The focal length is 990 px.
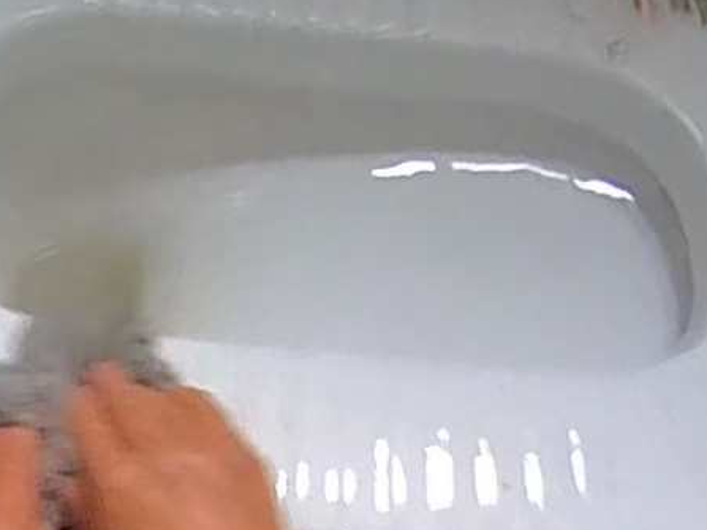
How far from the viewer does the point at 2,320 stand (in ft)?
1.55

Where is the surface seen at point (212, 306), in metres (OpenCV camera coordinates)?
(-0.099, 0.030, 0.670)

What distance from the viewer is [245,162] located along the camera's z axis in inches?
25.86

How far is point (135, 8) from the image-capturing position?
615 mm

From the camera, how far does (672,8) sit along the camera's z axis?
2.330ft

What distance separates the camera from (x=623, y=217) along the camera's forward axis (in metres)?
0.65

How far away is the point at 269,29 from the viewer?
637 millimetres

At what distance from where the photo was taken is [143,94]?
2.054 feet

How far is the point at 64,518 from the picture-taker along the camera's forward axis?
41.6cm

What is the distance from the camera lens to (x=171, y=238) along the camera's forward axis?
0.65 metres

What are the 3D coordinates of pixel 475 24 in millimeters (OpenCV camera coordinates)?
(71, -147, 681)

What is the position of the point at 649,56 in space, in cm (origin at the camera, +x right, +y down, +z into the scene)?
(17.7, -12.3, 67.9)
